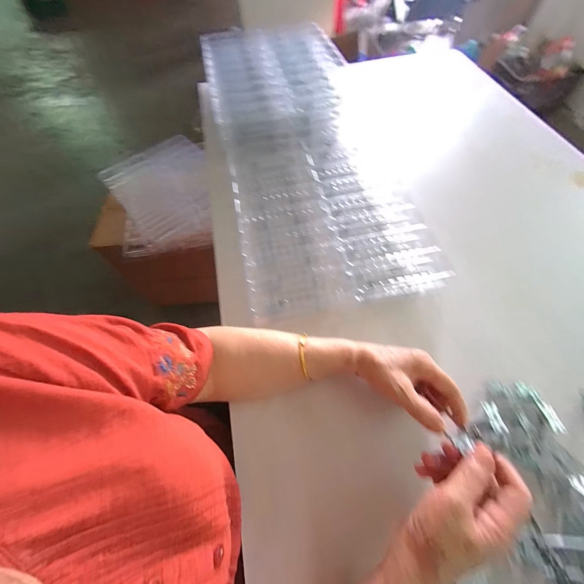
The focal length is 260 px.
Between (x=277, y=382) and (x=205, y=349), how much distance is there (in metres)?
0.114

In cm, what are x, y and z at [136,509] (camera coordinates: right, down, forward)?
(-11.7, 16.3, 19.4)

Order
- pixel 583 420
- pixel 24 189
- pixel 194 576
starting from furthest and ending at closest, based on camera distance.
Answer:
pixel 24 189 → pixel 583 420 → pixel 194 576

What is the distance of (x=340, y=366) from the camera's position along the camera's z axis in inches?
13.95

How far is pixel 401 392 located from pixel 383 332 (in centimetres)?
15.7

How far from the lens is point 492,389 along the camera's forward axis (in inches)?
14.68

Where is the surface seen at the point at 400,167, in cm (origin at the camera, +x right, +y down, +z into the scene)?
(33.3, -38.2, 79.3)

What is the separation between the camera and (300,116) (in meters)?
0.592

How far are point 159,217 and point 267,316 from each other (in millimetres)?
565

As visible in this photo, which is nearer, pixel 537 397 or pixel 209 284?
pixel 537 397

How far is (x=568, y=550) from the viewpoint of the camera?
0.284 m

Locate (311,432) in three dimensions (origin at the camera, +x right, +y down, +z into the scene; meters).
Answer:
(0.031, 0.221, 0.409)

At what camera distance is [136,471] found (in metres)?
0.198

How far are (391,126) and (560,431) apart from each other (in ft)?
2.581

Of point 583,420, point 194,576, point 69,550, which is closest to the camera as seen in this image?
point 69,550

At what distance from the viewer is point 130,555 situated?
18.8 cm

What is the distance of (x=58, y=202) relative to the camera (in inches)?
60.92

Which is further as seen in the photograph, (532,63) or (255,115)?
(532,63)

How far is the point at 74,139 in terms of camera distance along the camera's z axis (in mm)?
1955

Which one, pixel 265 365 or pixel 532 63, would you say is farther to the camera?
pixel 532 63

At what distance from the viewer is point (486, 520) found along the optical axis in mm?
239

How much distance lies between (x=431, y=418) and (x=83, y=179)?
2106 mm

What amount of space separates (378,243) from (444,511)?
1.243 ft
